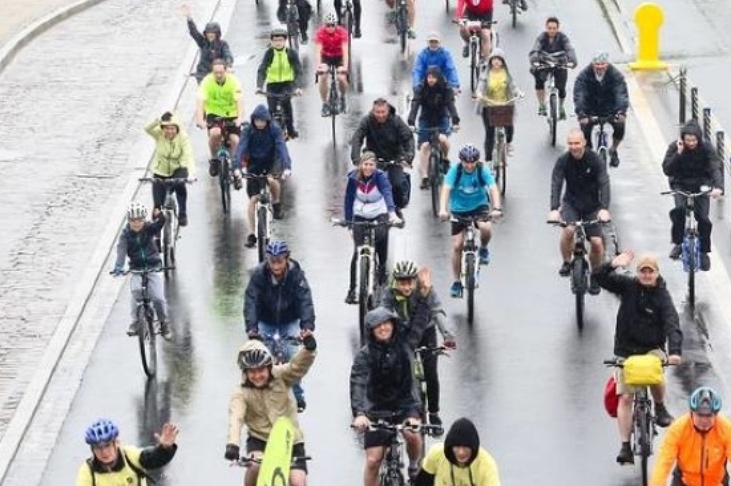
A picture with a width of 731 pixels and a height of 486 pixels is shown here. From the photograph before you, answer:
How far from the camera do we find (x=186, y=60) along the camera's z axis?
116ft

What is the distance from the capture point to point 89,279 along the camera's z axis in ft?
81.0

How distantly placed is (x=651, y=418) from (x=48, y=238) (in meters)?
9.74

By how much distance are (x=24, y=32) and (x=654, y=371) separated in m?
20.4

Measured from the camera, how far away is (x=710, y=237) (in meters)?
24.0

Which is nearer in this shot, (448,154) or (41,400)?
(41,400)

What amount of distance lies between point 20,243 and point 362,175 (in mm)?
5072

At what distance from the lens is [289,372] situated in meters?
16.8

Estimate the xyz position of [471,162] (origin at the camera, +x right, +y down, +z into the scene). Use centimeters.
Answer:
(100, -76, 2309)

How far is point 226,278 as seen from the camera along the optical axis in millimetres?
24739

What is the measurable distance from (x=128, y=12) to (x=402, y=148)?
50.9 feet

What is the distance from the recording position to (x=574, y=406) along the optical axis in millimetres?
20479

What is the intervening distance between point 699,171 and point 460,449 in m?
9.11

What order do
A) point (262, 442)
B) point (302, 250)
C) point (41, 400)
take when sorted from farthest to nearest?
point (302, 250) > point (41, 400) > point (262, 442)

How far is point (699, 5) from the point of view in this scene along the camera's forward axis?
3909cm

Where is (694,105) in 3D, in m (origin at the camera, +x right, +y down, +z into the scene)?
(4.01, -1.68, 29.59)

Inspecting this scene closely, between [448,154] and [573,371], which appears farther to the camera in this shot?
[448,154]

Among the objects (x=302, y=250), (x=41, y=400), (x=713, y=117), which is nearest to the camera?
(x=41, y=400)

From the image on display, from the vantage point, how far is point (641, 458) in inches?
734

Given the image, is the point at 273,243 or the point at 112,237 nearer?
the point at 273,243

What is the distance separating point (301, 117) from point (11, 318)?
361 inches

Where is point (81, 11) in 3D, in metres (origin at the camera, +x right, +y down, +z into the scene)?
(-4.61, -3.76, 39.35)

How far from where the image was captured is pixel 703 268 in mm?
23387
